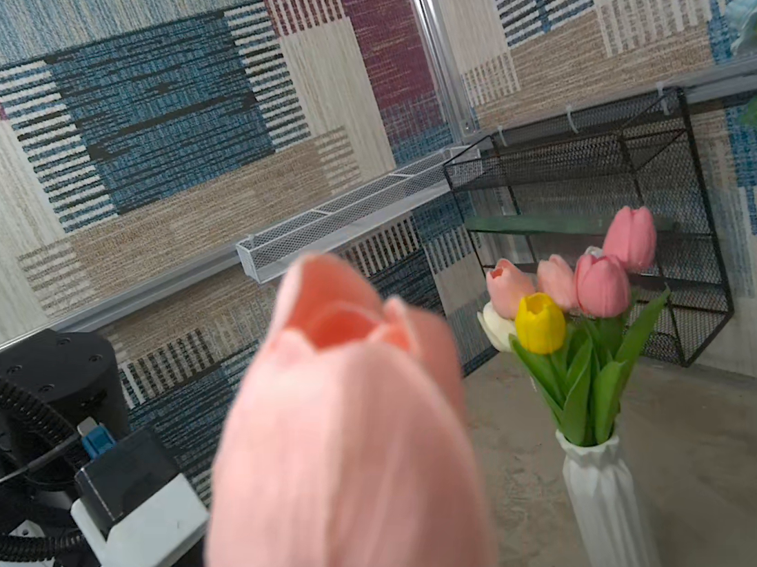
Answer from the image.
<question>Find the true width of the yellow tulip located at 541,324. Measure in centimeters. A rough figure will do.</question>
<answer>3 centimeters</answer>
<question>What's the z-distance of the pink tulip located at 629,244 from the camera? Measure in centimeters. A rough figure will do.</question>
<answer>35 centimeters</answer>
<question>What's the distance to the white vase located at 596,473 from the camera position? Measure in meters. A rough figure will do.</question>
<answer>0.39 meters</answer>
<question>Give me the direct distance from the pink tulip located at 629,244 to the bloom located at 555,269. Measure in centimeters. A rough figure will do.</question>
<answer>5 centimeters</answer>
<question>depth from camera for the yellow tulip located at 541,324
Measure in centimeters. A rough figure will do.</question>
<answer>33 centimeters</answer>
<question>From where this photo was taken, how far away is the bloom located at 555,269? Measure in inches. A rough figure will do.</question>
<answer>15 inches</answer>
